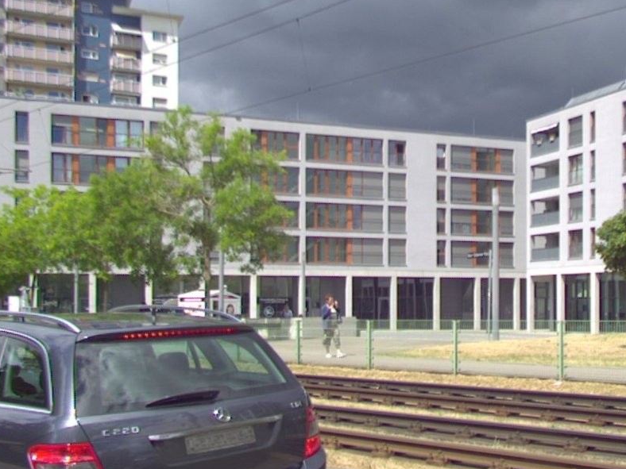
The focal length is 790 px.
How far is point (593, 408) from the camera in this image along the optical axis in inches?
395

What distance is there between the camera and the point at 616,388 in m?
12.8

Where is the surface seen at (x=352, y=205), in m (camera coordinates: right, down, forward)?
(3.51, -2.38, 67.27)

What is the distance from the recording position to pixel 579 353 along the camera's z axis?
19.6 metres

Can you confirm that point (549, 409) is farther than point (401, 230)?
No

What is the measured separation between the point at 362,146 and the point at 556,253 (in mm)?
18701

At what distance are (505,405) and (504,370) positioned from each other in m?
4.88

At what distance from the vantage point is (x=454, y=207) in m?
69.6

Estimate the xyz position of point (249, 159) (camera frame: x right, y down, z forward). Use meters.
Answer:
(-2.37, -2.76, 31.17)

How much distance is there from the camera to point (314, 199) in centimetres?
6633

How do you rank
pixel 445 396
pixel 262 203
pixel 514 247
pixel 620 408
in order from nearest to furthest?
pixel 620 408 < pixel 445 396 < pixel 262 203 < pixel 514 247

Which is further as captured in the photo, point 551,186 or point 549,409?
point 551,186

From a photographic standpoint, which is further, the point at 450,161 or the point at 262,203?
the point at 450,161

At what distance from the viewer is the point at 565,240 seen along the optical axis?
59.1 m

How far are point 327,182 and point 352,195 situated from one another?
2.35 m

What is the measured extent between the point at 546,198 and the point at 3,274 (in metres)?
40.1

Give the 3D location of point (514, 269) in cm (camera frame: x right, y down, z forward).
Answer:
(1845, 306, 7069)

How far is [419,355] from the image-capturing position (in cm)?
2036

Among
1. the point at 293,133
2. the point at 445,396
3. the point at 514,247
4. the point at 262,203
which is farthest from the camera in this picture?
the point at 514,247

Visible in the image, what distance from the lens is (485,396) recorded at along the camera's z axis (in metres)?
12.9

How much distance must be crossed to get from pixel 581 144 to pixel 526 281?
11.8 metres

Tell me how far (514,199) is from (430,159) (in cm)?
885

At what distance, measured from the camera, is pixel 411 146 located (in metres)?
68.9
